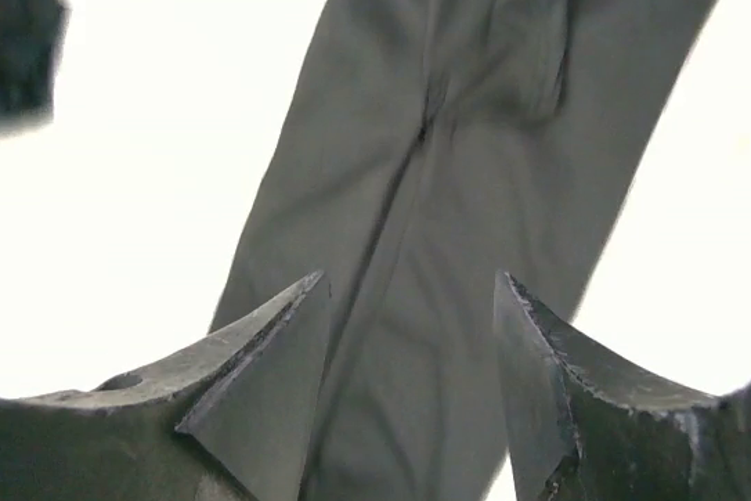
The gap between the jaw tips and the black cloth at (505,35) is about 21.0 centimeters.
